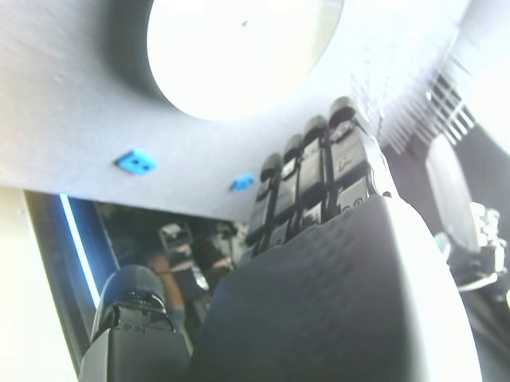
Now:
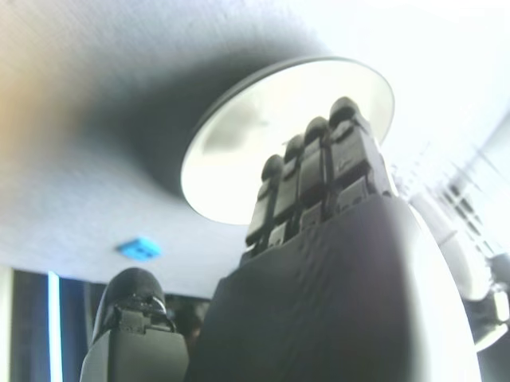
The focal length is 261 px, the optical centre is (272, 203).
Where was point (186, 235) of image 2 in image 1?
[174, 146]
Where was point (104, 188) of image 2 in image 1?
[84, 94]
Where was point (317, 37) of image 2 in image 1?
out of view
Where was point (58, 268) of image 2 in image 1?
[66, 189]
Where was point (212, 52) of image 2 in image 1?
out of view
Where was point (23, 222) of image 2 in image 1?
[21, 138]
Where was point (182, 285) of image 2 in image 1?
[186, 202]
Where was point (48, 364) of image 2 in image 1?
[84, 284]
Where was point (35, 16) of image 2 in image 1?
out of view
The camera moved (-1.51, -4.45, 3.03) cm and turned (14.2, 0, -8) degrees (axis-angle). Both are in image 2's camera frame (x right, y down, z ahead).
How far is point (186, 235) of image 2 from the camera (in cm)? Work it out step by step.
In image 1: (174, 146)
Lens distortion: small
Without the rotation = (174, 146) rotated by (-14.2, 0, 8) degrees = (181, 199)
Shift in y = 199 - 235 = -36 px
Pixels from centre = 199 - 203 = -4 px
Depth = (focal length * move down - pixels from centre * move ahead) / shift = (261 * (-4.45) - (-4) * 3.03) / (-36) = (-1161.45 - (-12.12)) / (-36) = -1149.33 / (-36) = 31.9 cm
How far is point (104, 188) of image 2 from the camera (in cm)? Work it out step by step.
In image 1: (84, 94)
Lens distortion: small
Without the rotation = (84, 94) rotated by (-14.2, 0, 8) degrees = (110, 141)
Shift in y = 141 - 188 = -47 px
Pixels from centre = 141 - 203 = -62 px
Depth = (focal length * move down - pixels from centre * move ahead) / shift = (261 * (-4.45) - (-62) * 3.03) / (-47) = (-1161.45 - (-187.86)) / (-47) = -973.59 / (-47) = 20.7 cm
